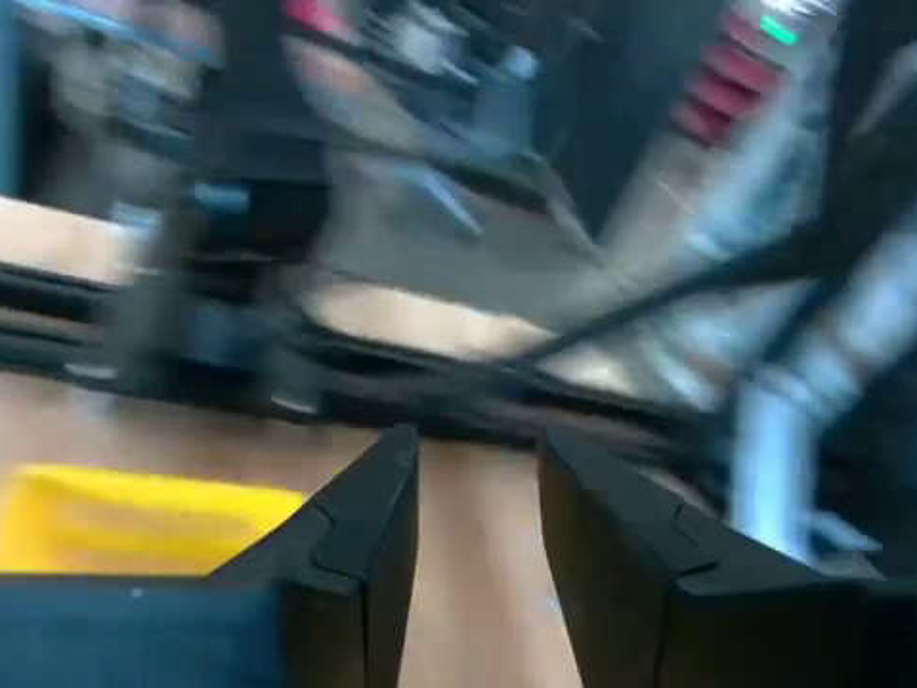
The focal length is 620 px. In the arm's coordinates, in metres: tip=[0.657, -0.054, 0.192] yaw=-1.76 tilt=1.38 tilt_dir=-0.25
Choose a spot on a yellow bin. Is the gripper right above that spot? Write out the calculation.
Yellow bin: pixel (77, 518)
Where the gripper would land: below the image
Gap right in the image ≈ -0.106 m
Gap up in the image ≈ 0.088 m
Image right, in the arm's axes = (cos(yaw), sin(yaw)) = (cos(-1.76), sin(-1.76)) = (-0.188, -0.982)
Image up, in the arm's axes = (-sin(yaw), cos(yaw)) = (0.982, -0.188)
Move = gap right · image right + gap up · image up = -0.106 · (-0.188, -0.982) + 0.088 · (0.982, -0.188) = (0.106, 0.088) m
New position = tip + move = (0.657, -0.054) + (0.106, 0.088) = (0.763, 0.034) m
Distance to move = √(0.106² + 0.088²) = 0.138 m
Lined up (within 0.02 m)? 0.138 ≥ 0.02, so no
